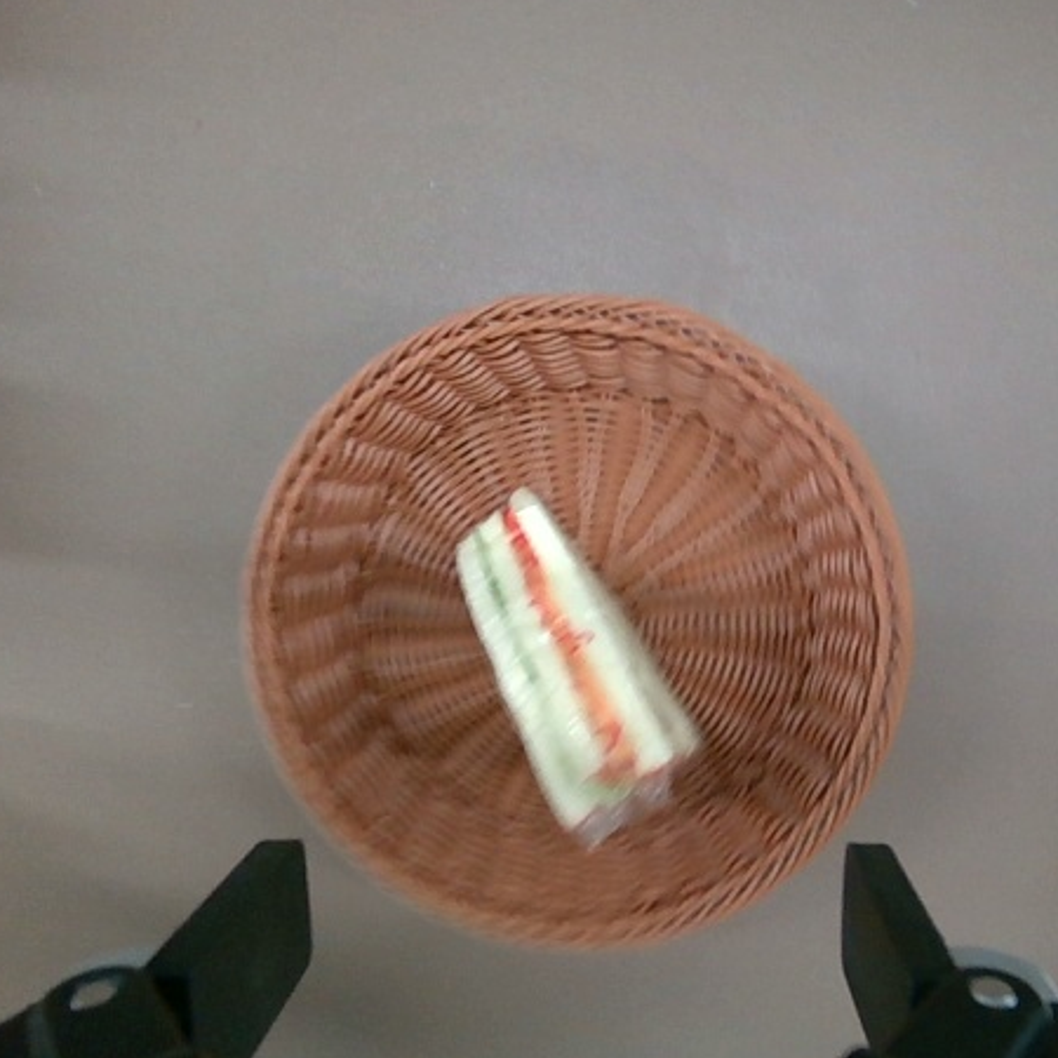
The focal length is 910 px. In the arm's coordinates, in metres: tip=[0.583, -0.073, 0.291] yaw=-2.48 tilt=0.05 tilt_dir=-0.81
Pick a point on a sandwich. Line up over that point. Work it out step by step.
Sandwich: at (567, 661)
Going straight down, the gripper lands at: (620, 639)
Offset right in the image ≈ -0.021 m
Offset up in the image ≈ -0.007 m
Image right, in the arm's axes = (cos(yaw), sin(yaw)) = (cos(-2.48), sin(-2.48)) = (-0.789, -0.614)
Image up, in the arm's axes = (-sin(yaw), cos(yaw)) = (0.614, -0.789)
Move = offset right × image right + offset up × image up = -0.021 × (-0.789, -0.614) + (-0.007) × (0.614, -0.789) = (0.012, 0.018) m
Goal = tip + move = (0.583, -0.073) + (0.012, 0.018) = (0.595, -0.055) m
Distance to move = √(0.012² + 0.018²) = 0.022 m
Lined up before moving (within 0.02 m)? 0.022 ≥ 0.02, so no
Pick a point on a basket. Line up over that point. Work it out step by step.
Basket: at (363, 459)
Going straight down, the gripper lands at: (620, 639)
Offset right in the image ≈ -0.115 m
Offset up in the image ≈ 0.073 m
Image right, in the arm's axes = (cos(yaw), sin(yaw)) = (cos(-2.48), sin(-2.48)) = (-0.789, -0.614)
Image up, in the arm's axes = (-sin(yaw), cos(yaw)) = (0.614, -0.789)
Move = offset right × image right + offset up × image up = -0.115 × (-0.789, -0.614) + 0.073 × (0.614, -0.789) = (0.136, 0.013) m
Goal = tip + move = (0.583, -0.073) + (0.136, 0.013) = (0.719, -0.060) m
Distance to move = √(0.136² + 0.013²) = 0.137 m
Lined up before moving (within 0.02 m)? 0.137 ≥ 0.02, so no
